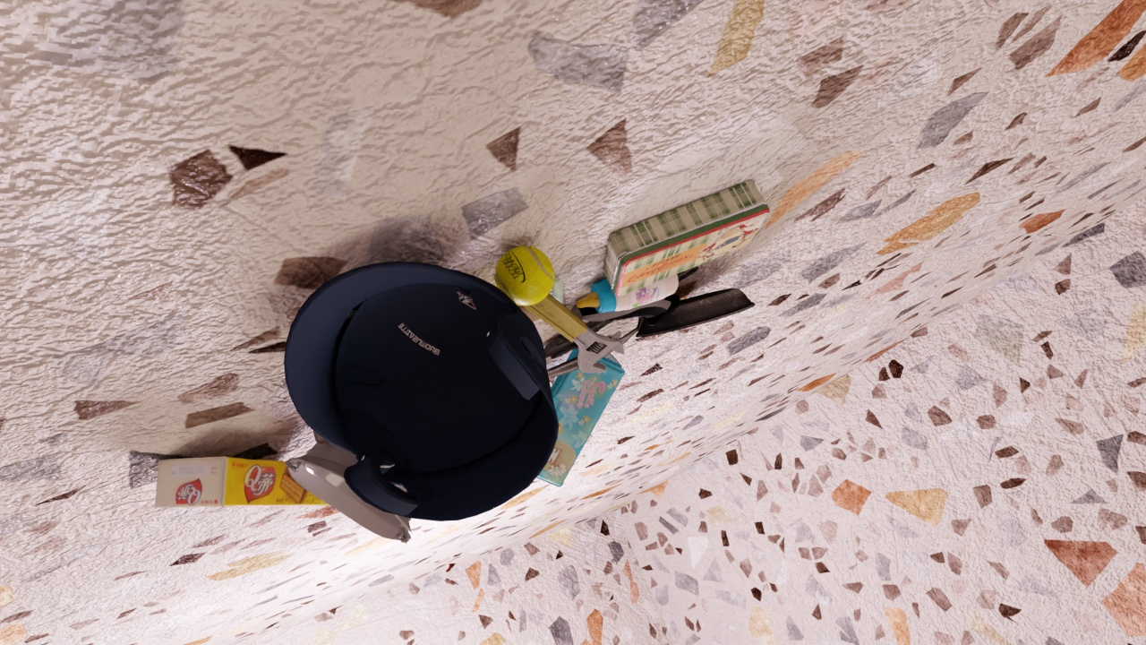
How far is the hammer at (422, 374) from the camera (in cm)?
100.9
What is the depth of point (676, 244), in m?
1.018
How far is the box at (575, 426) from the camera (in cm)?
137.4
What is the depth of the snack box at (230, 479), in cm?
111.2
